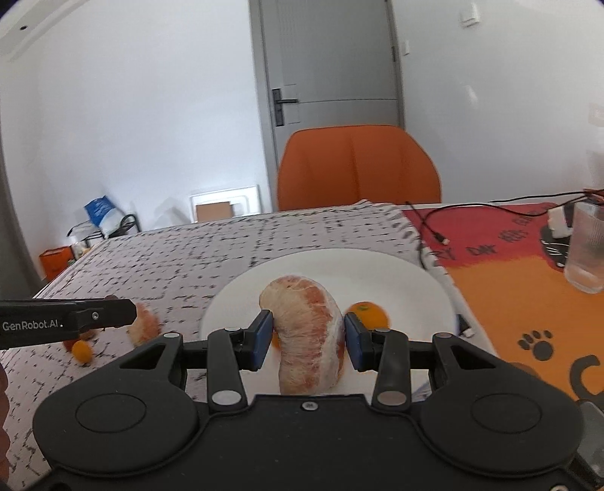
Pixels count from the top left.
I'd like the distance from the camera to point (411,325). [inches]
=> Roughly 8.7 inches from the viewpoint.
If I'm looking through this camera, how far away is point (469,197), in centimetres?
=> About 102.6 centimetres.
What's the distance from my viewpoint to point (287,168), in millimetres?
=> About 726 millimetres.
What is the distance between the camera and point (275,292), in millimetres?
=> I'd estimate 148 millimetres.
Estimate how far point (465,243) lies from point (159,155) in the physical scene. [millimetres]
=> Straight line: 1848 millimetres.
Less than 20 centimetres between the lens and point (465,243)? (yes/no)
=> No.
